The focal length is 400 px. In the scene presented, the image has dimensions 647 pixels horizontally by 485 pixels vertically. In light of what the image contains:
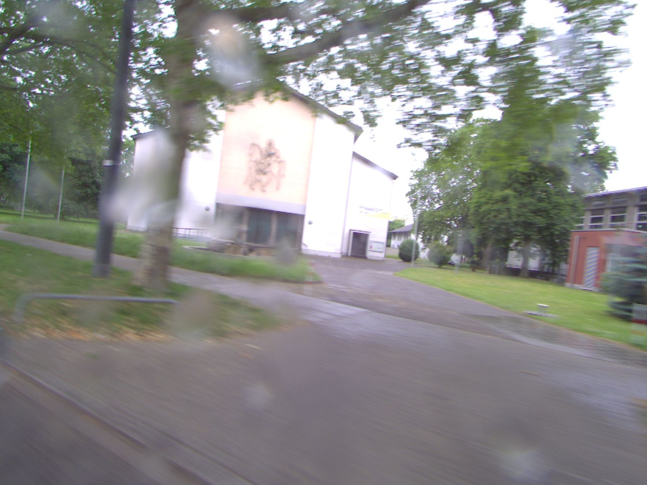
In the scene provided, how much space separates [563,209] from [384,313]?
1039 inches

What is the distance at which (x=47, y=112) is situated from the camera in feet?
75.7

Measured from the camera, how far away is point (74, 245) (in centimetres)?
1765

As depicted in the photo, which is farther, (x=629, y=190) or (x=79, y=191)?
(x=79, y=191)

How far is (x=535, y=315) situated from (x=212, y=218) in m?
29.3

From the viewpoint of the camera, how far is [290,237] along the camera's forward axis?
124 ft

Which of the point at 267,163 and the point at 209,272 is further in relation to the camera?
the point at 267,163

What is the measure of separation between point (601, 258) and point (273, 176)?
26441 mm

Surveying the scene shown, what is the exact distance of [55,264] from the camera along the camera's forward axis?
413 inches

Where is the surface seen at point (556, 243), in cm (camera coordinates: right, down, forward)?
(1980, 8, 3341)

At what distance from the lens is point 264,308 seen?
8.08 meters

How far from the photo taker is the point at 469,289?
1905 cm

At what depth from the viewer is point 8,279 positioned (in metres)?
7.83

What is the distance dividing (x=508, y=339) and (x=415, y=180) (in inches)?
2272

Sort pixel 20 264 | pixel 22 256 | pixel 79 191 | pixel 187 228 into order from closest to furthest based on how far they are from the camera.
pixel 20 264 < pixel 22 256 < pixel 187 228 < pixel 79 191

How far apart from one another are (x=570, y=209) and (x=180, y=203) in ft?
106

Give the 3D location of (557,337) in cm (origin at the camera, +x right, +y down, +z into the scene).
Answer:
(539, 211, 901)

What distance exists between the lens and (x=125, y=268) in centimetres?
1196

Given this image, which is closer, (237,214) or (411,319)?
(411,319)

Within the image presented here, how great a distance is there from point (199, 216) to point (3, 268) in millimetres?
27661

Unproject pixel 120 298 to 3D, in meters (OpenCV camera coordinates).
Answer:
(-3.25, 0.87, 6.46)

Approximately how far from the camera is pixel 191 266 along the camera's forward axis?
13648 mm

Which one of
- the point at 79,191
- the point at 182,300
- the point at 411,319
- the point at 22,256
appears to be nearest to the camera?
the point at 182,300
